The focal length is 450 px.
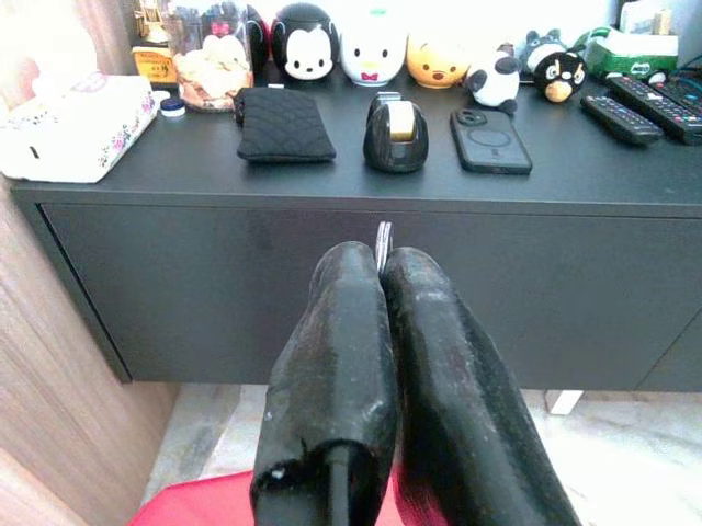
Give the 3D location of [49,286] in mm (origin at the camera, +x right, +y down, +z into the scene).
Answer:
(-357, 37, 523)

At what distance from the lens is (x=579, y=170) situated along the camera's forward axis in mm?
515

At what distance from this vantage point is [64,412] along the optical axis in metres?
0.552

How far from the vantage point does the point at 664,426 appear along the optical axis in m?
0.896

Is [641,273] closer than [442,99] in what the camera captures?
Yes

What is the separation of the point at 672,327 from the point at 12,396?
2.631 feet

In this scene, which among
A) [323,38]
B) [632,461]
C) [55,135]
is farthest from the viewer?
[632,461]

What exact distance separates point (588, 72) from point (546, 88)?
151 mm

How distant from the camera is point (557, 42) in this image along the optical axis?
0.726 meters

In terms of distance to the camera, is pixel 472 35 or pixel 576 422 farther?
pixel 576 422

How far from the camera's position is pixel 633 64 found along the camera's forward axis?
2.350 feet

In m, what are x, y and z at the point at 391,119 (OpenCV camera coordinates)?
(0.042, -0.144, 0.471)

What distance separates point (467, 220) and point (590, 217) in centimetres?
13.2

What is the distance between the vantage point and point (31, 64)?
0.494 meters

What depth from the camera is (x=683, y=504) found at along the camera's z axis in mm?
786

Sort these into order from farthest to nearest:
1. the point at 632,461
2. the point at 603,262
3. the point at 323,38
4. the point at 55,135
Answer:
the point at 632,461 > the point at 323,38 > the point at 603,262 > the point at 55,135

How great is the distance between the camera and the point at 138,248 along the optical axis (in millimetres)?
502

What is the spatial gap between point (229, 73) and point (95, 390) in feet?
1.562

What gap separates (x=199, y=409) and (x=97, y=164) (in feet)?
2.021

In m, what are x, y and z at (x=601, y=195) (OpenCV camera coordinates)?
(0.269, -0.064, 0.476)

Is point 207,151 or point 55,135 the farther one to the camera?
point 207,151

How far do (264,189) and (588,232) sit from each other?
0.357 meters

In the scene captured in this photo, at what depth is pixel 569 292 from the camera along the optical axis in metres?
0.549
